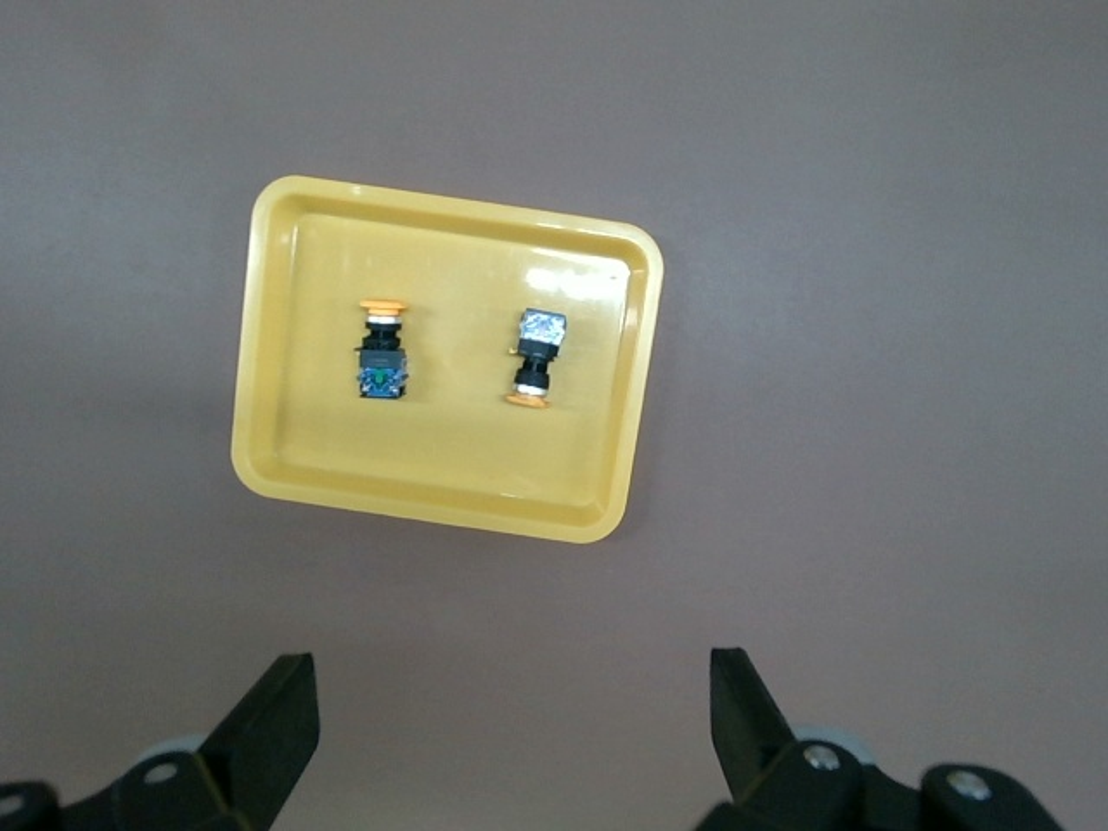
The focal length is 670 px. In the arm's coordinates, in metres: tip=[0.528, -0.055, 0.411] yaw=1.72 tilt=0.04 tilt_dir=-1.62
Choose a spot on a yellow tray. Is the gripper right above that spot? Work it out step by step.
Yellow tray: at (435, 511)
Where the gripper would land: (560, 435)
Offset right in the image: about -0.105 m
Offset up in the image: about -0.060 m
Image right, in the arm's axes = (cos(yaw), sin(yaw)) = (cos(1.72), sin(1.72)) = (-0.149, 0.989)
Image up, in the arm's axes = (-sin(yaw), cos(yaw)) = (-0.989, -0.149)
Move = offset right * image right + offset up * image up = -0.105 * (-0.149, 0.989) + (-0.060) * (-0.989, -0.149) = (0.075, -0.095) m
New position = tip + move = (0.528, -0.055) + (0.075, -0.095) = (0.603, -0.150) m
Length of the move = sqrt(0.075^2 + (-0.095)^2) = 0.121 m
Lined up (within 0.02 m)? 0.121 >= 0.02, so no
